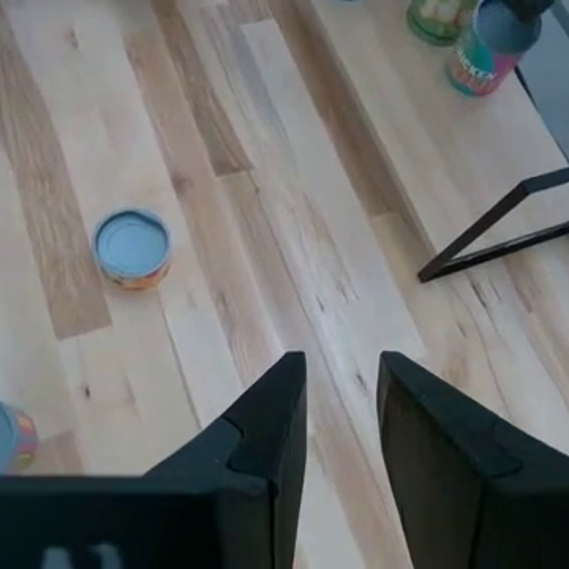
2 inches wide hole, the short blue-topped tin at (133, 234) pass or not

Nope.

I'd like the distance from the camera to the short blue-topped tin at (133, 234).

Approx. 17 inches.

